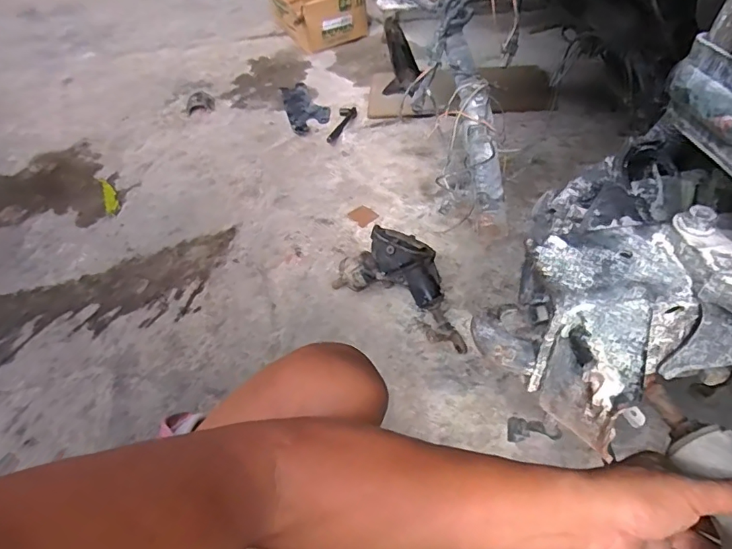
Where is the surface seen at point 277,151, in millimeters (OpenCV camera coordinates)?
(-228, -317, 1261)

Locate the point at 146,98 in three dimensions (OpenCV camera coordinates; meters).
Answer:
(-0.691, -0.553, 1.537)

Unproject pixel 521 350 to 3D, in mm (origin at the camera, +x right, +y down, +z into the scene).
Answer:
(115, 56, 359)

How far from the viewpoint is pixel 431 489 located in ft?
1.045

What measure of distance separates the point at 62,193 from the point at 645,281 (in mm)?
1316

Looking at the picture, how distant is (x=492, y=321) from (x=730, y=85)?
210 millimetres

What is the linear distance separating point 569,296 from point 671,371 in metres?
0.125

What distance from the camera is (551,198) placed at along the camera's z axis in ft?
1.881

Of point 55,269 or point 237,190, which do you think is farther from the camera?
point 237,190

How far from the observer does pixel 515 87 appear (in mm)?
1415

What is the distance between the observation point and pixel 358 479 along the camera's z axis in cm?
30.6

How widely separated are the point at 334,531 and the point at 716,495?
25.1cm

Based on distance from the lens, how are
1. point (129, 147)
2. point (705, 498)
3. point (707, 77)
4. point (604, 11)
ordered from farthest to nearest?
point (129, 147), point (604, 11), point (705, 498), point (707, 77)

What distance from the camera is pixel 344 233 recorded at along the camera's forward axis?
1.025 meters

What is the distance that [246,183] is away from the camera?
120.6cm

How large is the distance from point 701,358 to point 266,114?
1312 mm

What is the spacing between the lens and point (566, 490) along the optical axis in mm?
334

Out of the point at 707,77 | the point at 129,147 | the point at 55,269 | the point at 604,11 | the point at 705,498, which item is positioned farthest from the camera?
the point at 129,147

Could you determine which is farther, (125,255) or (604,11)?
(125,255)

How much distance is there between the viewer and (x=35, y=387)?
856 mm

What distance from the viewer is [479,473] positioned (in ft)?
1.081

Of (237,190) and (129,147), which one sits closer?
(237,190)

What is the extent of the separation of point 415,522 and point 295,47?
1679 millimetres
